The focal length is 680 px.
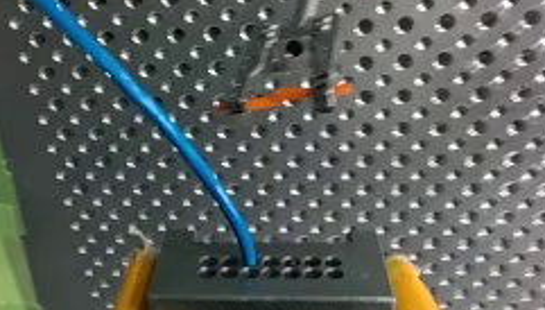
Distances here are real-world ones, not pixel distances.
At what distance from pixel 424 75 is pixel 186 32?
0.129 meters

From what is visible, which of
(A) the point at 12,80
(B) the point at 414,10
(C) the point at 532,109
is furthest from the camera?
(A) the point at 12,80

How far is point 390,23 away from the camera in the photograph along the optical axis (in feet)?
1.142

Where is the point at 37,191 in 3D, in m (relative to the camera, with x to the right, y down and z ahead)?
(-0.152, 0.023, 0.437)

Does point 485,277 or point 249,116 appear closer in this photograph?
point 249,116

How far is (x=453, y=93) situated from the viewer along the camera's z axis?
0.364 metres

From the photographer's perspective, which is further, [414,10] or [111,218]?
[111,218]

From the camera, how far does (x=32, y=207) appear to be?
0.445 metres

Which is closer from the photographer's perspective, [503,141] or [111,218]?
[503,141]

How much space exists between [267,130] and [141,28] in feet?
0.295

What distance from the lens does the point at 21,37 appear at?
0.380m

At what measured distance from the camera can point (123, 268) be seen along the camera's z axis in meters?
0.463

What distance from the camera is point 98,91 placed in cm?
39.3

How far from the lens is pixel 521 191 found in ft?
1.277

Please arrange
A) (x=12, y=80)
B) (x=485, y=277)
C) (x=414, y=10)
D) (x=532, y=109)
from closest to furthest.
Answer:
(x=414, y=10)
(x=532, y=109)
(x=12, y=80)
(x=485, y=277)

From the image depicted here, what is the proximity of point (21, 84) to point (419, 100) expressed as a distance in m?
0.227

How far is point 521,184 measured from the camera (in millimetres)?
387

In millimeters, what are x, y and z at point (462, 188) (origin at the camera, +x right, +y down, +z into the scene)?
(110, 20, 394)

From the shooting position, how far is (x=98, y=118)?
0.402 metres

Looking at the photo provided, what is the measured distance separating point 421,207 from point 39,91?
9.27 inches

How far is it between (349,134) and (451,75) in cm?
6.4

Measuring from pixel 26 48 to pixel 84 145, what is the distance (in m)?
0.068

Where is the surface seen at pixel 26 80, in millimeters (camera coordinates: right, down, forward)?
(-143, -43, 394)
